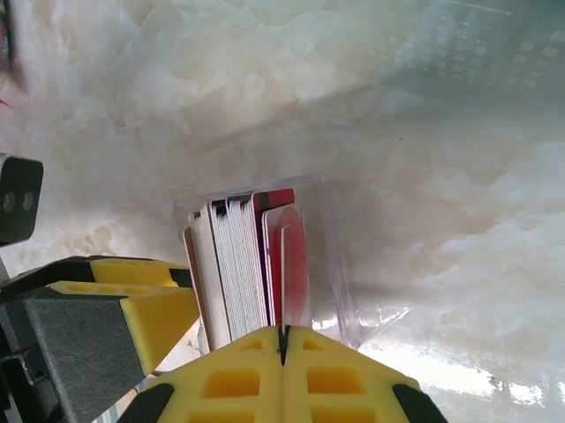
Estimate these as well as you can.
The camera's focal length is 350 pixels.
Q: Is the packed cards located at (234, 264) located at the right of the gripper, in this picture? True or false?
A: False
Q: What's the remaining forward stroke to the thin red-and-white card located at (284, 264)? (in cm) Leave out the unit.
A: 4.1
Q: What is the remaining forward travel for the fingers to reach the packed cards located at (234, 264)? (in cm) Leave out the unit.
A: 5.2
